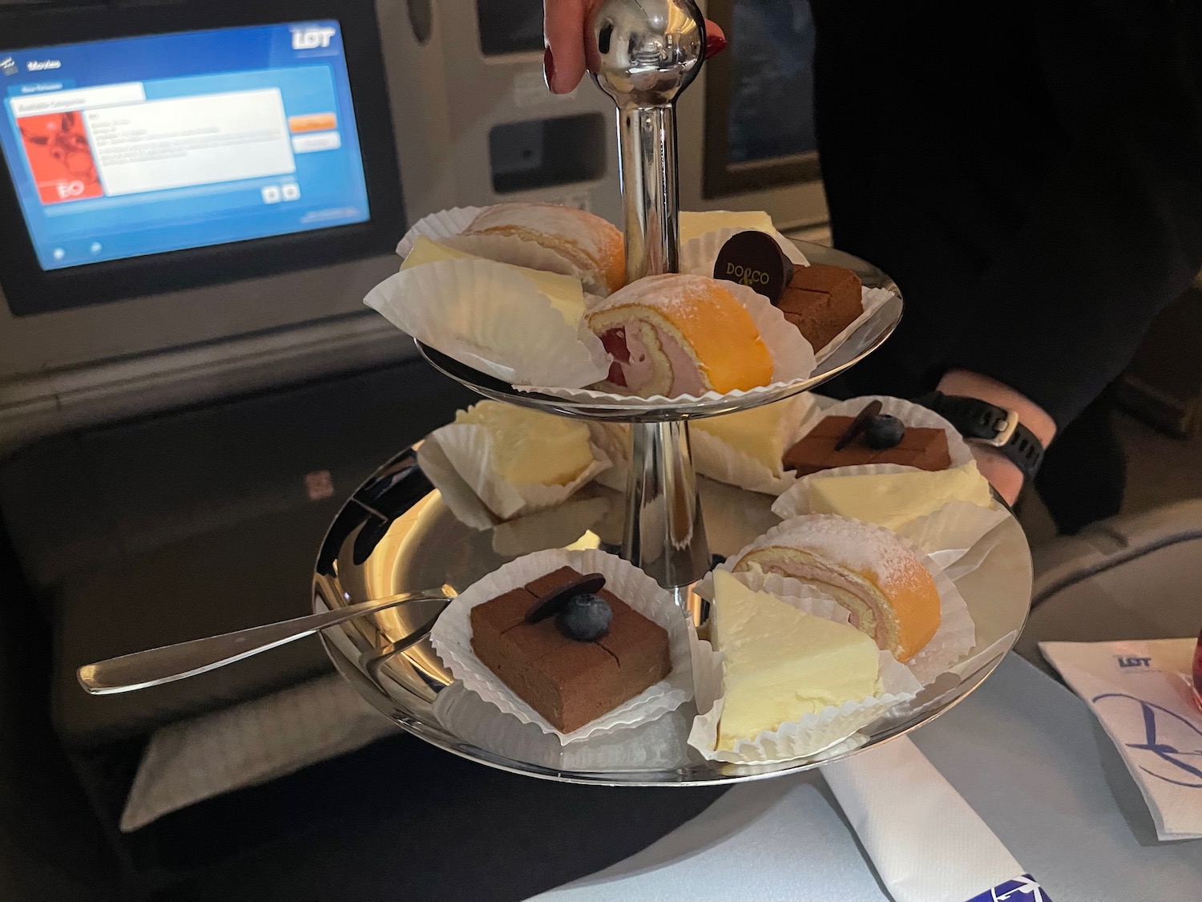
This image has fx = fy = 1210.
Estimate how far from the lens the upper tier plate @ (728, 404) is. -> about 37.1 centimetres
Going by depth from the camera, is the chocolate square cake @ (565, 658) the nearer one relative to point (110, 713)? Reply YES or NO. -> YES
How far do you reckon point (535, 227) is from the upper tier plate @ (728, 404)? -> about 11.4 centimetres
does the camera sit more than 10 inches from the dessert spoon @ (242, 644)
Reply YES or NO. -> YES
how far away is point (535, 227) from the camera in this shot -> about 44.0 centimetres
